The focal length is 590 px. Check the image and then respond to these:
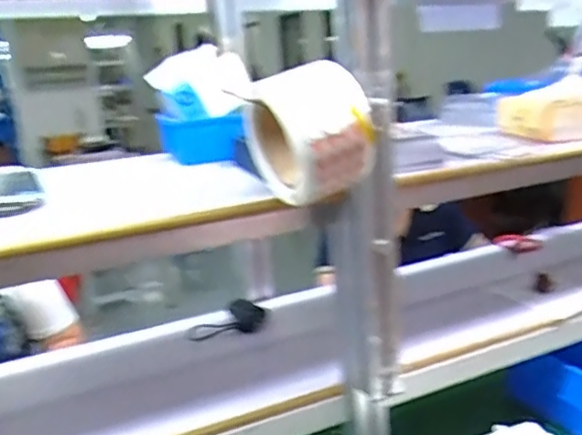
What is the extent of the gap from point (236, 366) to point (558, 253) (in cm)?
67.6

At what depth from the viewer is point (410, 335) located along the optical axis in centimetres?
102.8

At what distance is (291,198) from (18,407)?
501mm

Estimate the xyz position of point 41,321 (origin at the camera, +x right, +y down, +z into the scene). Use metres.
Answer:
(-0.533, 0.222, 1.264)

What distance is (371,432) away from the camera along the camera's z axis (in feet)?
2.44

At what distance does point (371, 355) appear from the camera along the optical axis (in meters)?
0.68

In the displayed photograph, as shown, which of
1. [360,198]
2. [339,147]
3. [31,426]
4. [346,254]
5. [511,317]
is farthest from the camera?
[511,317]

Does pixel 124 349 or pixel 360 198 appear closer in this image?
pixel 360 198

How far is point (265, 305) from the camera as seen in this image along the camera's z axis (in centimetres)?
96.0

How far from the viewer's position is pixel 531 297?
97.5 cm

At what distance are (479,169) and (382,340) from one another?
0.25 meters

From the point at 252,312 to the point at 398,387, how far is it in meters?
0.31

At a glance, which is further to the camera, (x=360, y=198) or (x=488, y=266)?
(x=488, y=266)

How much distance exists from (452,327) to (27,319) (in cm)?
86.4

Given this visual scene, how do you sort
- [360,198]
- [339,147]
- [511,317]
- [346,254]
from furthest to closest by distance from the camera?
1. [511,317]
2. [346,254]
3. [360,198]
4. [339,147]

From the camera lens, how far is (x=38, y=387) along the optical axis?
801 mm

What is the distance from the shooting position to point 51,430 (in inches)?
31.81

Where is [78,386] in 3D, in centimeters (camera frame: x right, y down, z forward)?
(-29.6, 23.5, 82.2)

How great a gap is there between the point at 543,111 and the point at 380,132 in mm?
332

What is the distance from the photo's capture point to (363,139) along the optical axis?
51.1 cm

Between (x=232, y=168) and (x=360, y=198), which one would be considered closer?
(x=360, y=198)

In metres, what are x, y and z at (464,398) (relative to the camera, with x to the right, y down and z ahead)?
(0.289, 0.302, 0.985)

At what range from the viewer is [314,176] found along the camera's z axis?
1.678 feet
